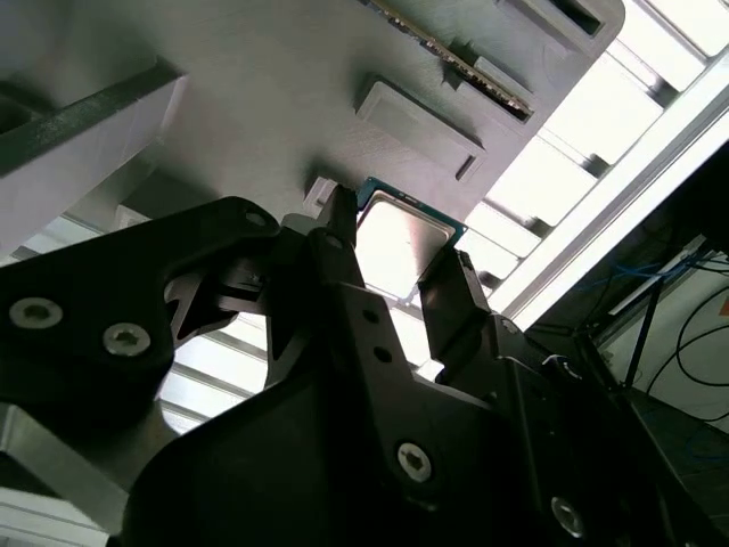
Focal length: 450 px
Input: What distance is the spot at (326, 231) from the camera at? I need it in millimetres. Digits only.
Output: 117
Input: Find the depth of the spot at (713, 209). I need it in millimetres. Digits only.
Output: 942
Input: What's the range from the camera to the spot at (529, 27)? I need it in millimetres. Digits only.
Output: 178
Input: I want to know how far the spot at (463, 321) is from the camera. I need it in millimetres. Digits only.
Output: 133
